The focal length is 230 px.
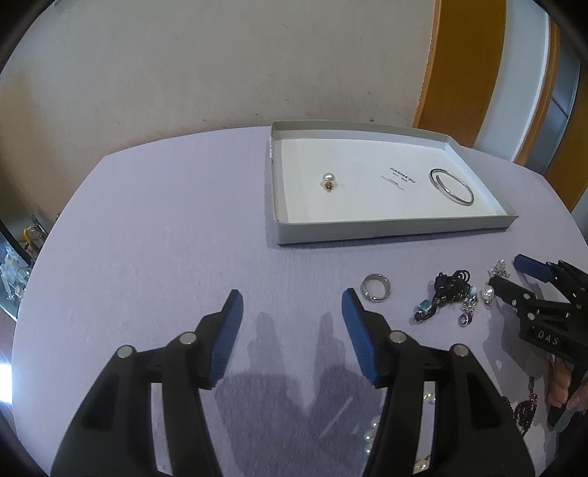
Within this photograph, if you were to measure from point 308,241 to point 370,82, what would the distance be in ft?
0.975

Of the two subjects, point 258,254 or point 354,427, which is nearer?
point 354,427

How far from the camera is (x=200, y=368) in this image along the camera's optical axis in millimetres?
64

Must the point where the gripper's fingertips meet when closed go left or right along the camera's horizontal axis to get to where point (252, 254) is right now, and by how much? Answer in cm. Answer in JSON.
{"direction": "left", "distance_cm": 3.2}

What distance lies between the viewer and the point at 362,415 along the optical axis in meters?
0.104

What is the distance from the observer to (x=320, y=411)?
0.107 meters

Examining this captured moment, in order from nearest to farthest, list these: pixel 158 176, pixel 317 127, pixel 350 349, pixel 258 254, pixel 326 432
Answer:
pixel 326 432 → pixel 350 349 → pixel 258 254 → pixel 158 176 → pixel 317 127

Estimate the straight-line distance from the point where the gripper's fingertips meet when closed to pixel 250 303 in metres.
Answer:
0.038

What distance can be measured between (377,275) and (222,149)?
253mm

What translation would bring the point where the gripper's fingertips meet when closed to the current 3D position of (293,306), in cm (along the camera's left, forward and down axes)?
(-0.1, 2.1, 1.1)

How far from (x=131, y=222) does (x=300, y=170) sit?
0.654 ft

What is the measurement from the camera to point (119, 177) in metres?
0.258

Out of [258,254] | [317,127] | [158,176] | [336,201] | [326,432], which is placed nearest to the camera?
[326,432]

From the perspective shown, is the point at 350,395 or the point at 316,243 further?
the point at 316,243

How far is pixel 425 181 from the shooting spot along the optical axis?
0.798 feet

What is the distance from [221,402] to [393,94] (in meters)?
0.449

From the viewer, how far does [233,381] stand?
4.66 inches

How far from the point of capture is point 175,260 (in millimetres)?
173

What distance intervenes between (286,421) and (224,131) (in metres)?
0.374

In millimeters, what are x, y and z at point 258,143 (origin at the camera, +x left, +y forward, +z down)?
(48, 290, -135)

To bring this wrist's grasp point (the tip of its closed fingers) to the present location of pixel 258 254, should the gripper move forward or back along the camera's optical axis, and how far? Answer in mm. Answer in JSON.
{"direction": "forward", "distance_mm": 48}

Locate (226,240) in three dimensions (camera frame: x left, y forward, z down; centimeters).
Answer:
(5.7, 18.7, -0.1)

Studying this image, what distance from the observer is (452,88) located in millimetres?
250

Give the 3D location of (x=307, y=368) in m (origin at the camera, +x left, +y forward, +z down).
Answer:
(-0.009, 0.125, 0.080)

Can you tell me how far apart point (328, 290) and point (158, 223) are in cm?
17.5

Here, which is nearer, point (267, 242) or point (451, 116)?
point (267, 242)

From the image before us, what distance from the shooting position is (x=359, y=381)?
11.9cm
